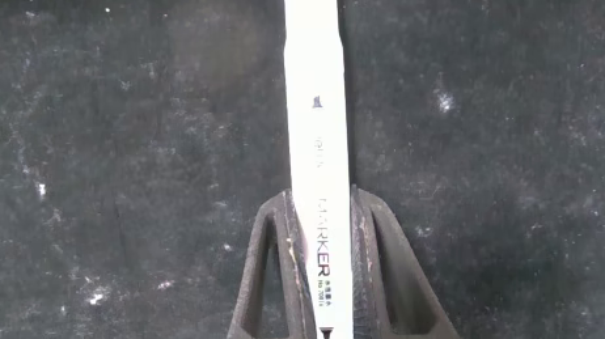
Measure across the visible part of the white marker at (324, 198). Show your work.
True span ≈ 1.5 cm
Opposite edges: (293, 200), (349, 197)
Span in the image = √((349 − 293)² + (200 − 197)²) = 56 px
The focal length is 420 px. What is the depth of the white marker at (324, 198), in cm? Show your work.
Depth = focal length × true span / span in the image = 420 × 1.5 / 56 = 11.2 cm
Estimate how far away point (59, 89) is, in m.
0.121
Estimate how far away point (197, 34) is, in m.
0.120
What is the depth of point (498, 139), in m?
0.123
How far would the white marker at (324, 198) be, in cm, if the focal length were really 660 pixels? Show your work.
Depth = focal length × true span / span in the image = 660 × 1.5 / 56 = 17.7 cm
